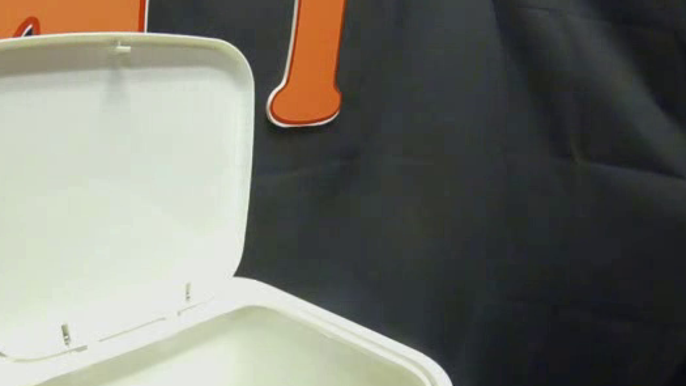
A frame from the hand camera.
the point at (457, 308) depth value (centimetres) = 85
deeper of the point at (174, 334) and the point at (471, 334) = point at (471, 334)
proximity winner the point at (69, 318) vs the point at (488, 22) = point at (69, 318)
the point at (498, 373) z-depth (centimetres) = 81
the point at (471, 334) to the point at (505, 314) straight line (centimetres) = 9
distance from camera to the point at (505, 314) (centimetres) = 80
